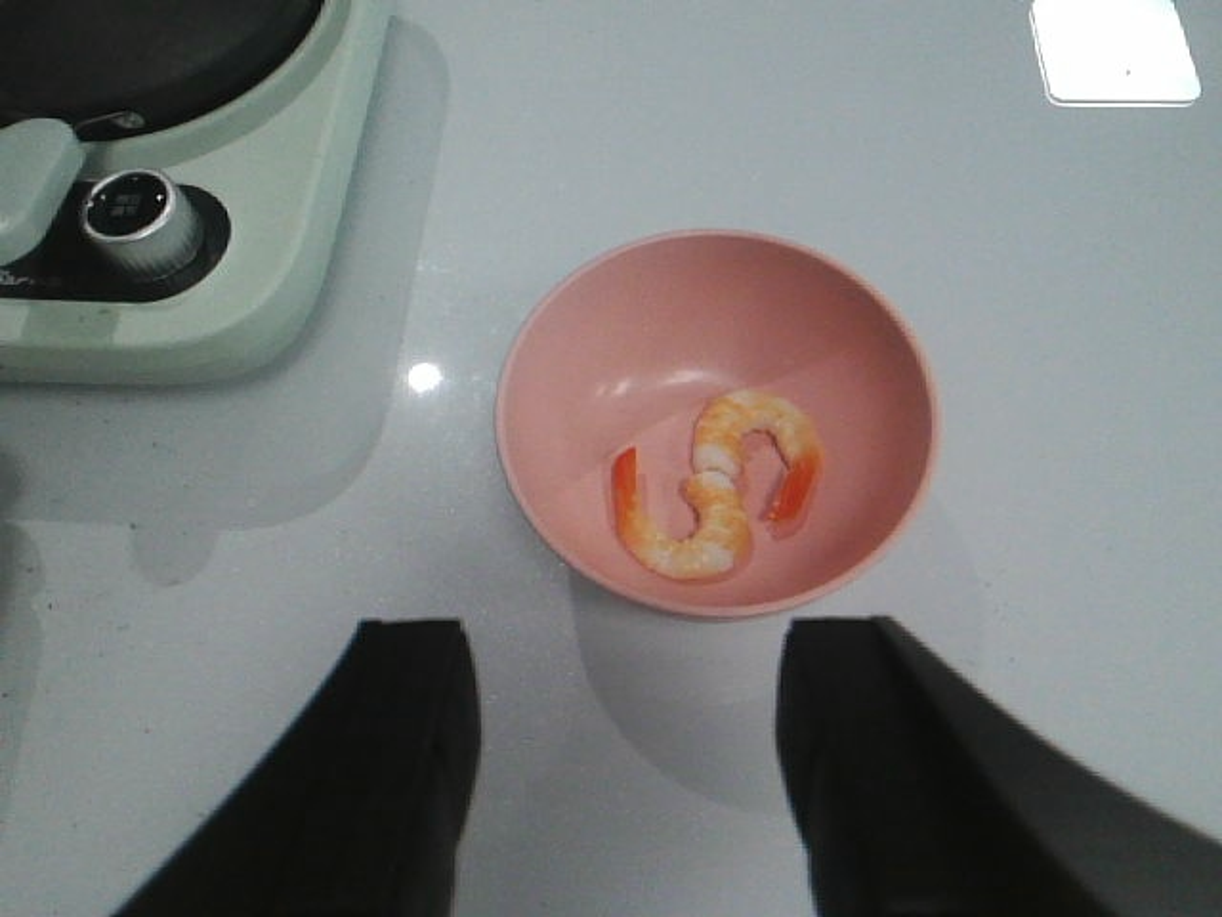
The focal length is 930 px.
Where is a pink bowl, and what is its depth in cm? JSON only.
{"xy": [676, 319], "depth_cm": 32.5}
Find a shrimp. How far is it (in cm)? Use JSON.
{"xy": [718, 543], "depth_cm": 29.7}
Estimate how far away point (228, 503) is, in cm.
34.5
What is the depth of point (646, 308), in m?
0.320
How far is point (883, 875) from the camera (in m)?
0.075
